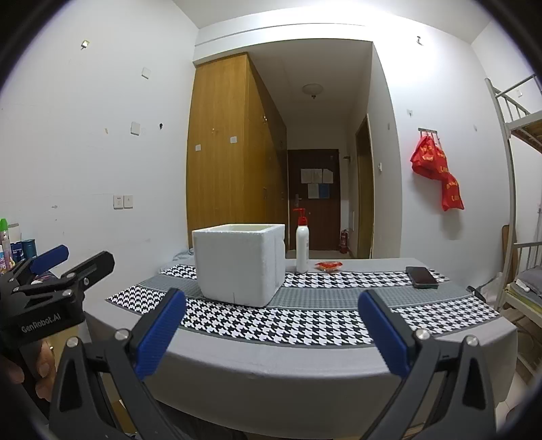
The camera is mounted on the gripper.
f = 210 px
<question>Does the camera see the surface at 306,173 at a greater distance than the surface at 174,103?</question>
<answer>yes</answer>
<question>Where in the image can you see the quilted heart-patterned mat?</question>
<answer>The camera can't see the quilted heart-patterned mat from here.</answer>
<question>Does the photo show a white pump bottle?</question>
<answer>yes</answer>
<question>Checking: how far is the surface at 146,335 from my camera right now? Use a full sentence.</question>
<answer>The surface at 146,335 is at a depth of 0.07 metres.</answer>
